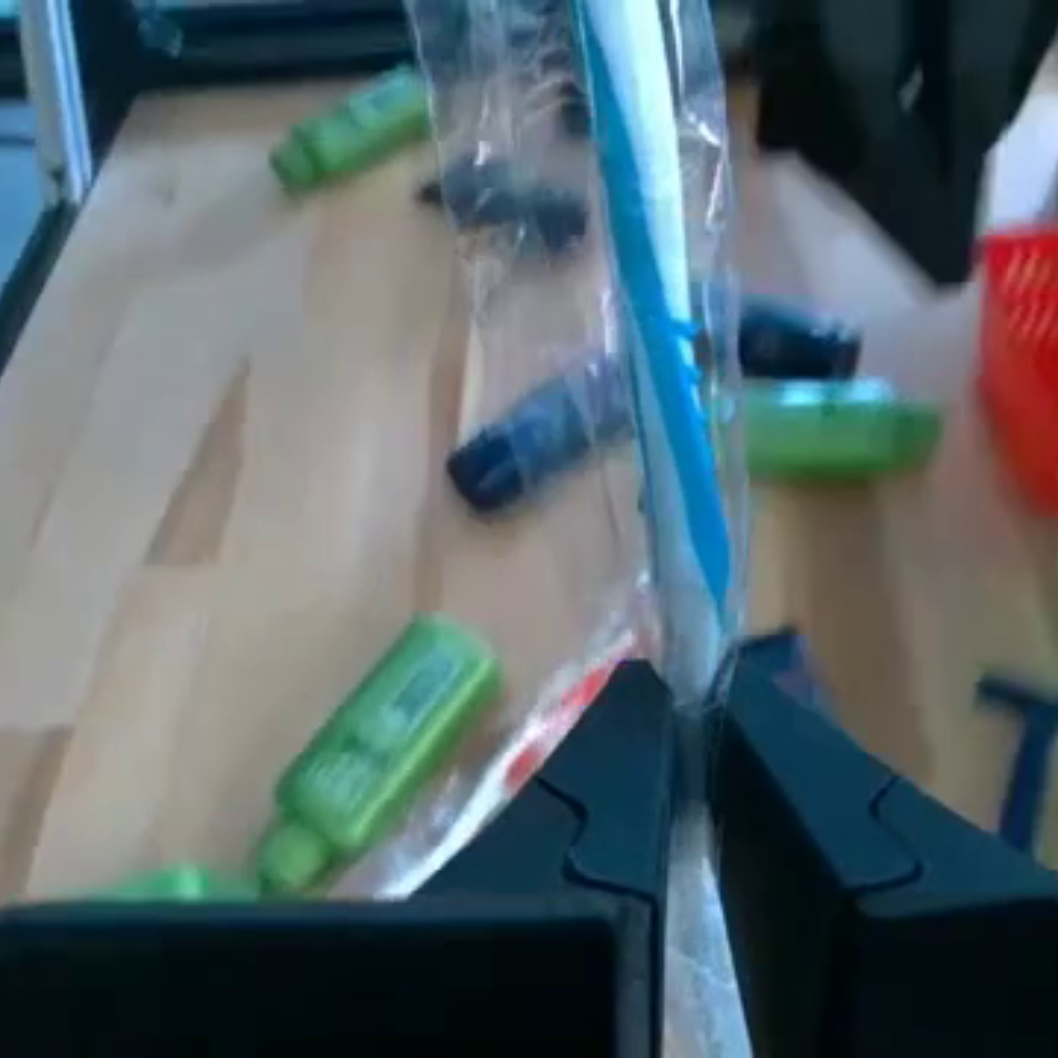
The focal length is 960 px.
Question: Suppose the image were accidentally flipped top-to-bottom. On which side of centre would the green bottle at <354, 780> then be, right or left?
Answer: left

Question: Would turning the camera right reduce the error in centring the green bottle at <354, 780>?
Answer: no

